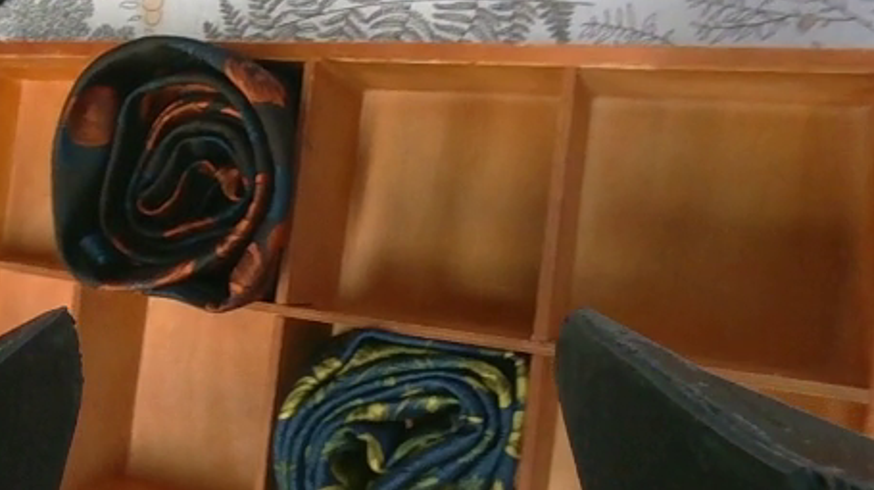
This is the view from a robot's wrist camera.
Drag the tray seen at <671, 187> horizontally toward the nearest side edge of the frame. Which of its sides is at the back, left or right?
Answer:
left
Would swinging the camera right bring the tray seen at <671, 187> closer to the middle of the image?
Answer:
yes
